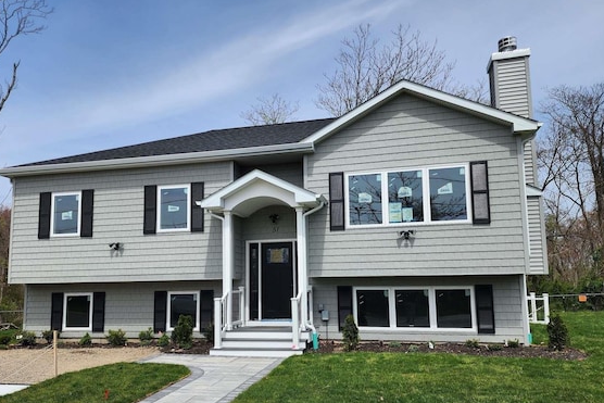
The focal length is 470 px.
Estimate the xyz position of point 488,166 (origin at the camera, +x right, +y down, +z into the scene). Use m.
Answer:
(3.81, -0.71, 9.75)

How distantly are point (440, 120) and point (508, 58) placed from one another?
10.9 feet

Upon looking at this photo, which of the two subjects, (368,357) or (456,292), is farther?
(456,292)

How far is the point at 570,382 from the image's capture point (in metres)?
6.25

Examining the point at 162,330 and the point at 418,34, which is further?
the point at 418,34

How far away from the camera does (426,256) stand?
9.84 m

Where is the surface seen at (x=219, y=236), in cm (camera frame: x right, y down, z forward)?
(-194, 82, 1116)

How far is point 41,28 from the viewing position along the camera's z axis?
62.6ft

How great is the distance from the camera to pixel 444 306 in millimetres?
10062

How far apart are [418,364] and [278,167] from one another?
5.90 m

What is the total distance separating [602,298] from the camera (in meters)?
16.0

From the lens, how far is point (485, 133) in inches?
388

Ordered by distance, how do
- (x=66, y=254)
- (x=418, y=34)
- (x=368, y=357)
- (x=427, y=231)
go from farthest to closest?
(x=418, y=34), (x=66, y=254), (x=427, y=231), (x=368, y=357)

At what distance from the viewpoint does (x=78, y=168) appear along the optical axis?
39.1ft

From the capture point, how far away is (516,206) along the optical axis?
944 centimetres

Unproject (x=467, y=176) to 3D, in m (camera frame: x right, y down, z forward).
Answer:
(3.41, -0.51, 9.82)

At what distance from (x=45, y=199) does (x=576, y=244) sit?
24.3 meters

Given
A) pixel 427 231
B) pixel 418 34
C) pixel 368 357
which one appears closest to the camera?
pixel 368 357

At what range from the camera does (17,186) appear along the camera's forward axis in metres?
12.4

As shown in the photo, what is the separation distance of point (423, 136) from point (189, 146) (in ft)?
19.5

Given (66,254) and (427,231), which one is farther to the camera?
(66,254)

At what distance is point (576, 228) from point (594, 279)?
8.41 metres

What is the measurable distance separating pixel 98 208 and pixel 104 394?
6.79 m
